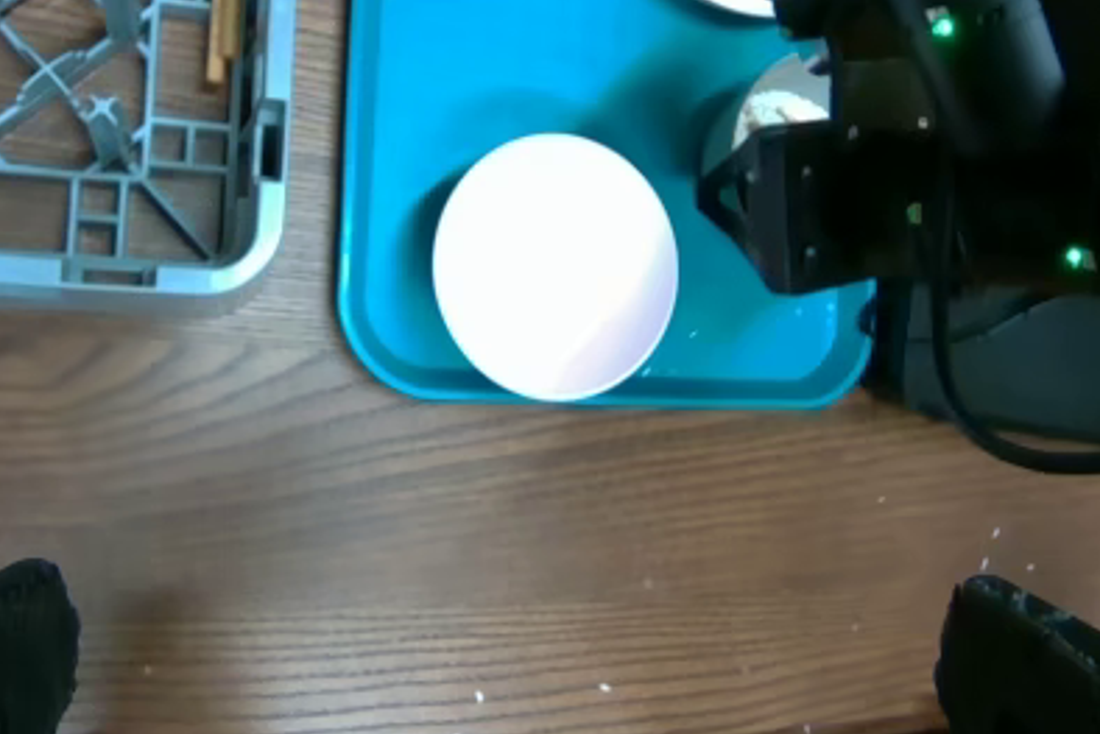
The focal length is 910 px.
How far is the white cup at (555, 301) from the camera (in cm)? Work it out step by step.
Real size: about 12.1 cm
Edges: (555, 135), (555, 400)
Size in the image = 400 - 135 = 265 px
Distance = focal length * real size / size in the image = 910 * 12.1 / 265 = 41.6 cm
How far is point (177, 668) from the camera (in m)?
0.395
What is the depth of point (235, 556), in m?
0.405
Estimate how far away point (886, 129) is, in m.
0.347
